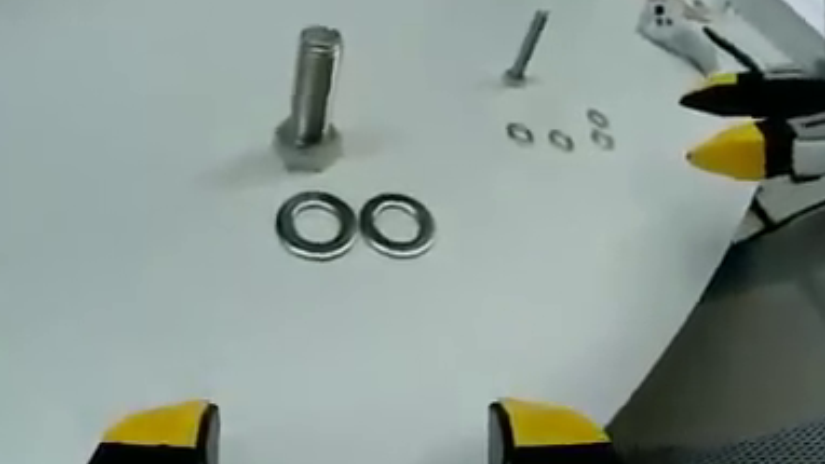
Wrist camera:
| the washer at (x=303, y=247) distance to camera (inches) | 7.7 |
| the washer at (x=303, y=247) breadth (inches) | 1.5 |
